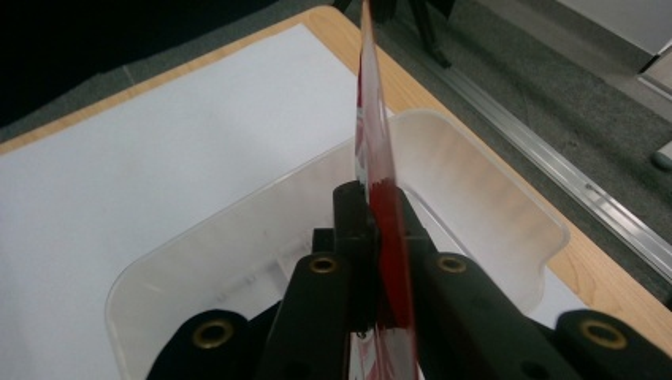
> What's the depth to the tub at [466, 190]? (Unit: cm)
24.6cm.
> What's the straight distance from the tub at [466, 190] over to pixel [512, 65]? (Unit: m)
1.248m.
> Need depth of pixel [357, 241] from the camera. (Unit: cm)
8.4cm.
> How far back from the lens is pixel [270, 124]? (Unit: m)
0.352m.
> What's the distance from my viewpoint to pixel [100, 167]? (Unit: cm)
33.0cm.
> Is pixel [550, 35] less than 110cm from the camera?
No.
